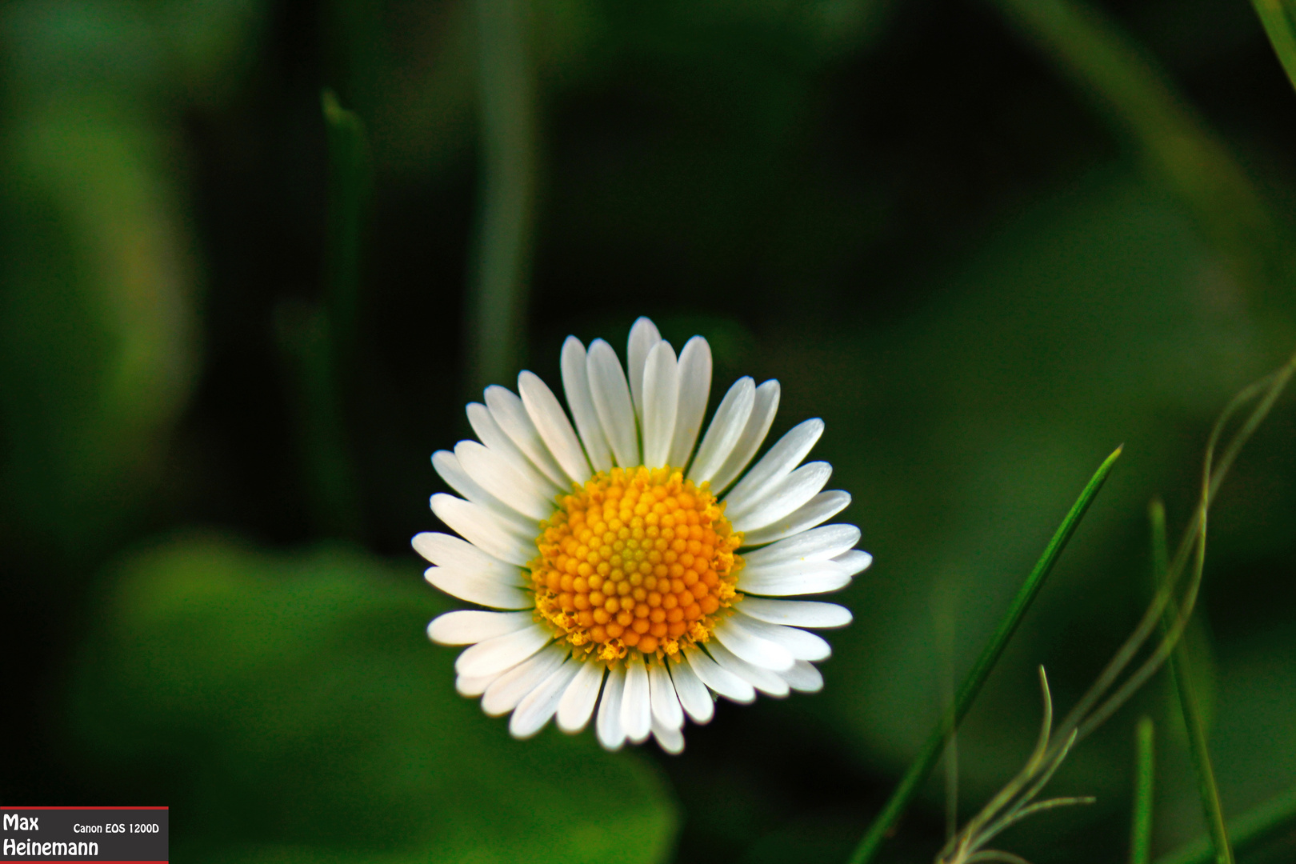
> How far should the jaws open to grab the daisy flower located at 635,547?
2.0 centimetres
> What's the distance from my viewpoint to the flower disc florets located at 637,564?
5.9 centimetres
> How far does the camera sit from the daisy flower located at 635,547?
5.9 centimetres
